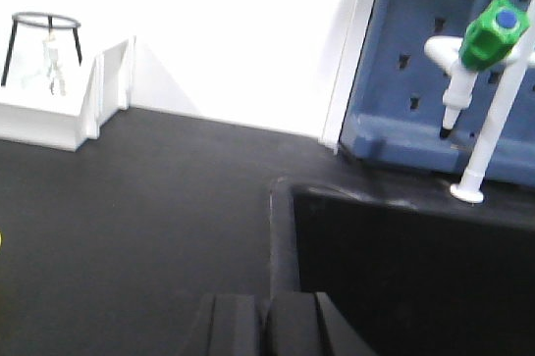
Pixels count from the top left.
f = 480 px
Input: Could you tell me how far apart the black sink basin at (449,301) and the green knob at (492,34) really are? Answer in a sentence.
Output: The black sink basin at (449,301) and the green knob at (492,34) sit about 0.397 metres from each other.
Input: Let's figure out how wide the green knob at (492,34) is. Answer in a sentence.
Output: The real-world width of the green knob at (492,34) is close to 0.038 metres.
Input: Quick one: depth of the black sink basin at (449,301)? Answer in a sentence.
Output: The black sink basin at (449,301) lies at roughly 0.671 metres from the camera.
